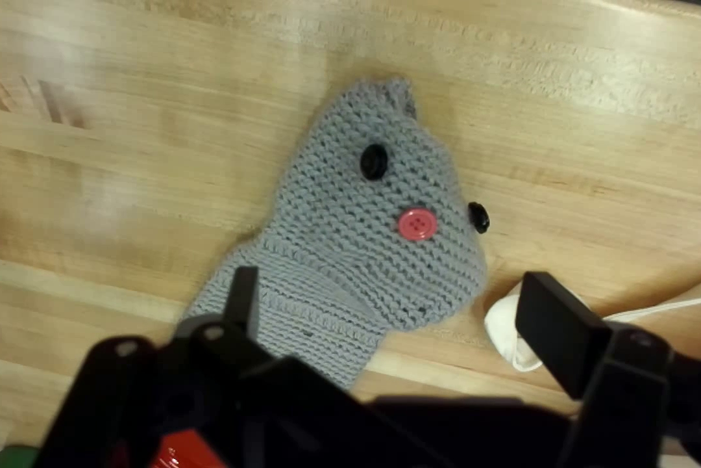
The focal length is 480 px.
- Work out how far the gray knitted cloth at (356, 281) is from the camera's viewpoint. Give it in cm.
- 29.2 cm
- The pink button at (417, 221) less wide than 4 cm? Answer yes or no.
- Yes
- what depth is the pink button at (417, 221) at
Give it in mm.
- 240 mm
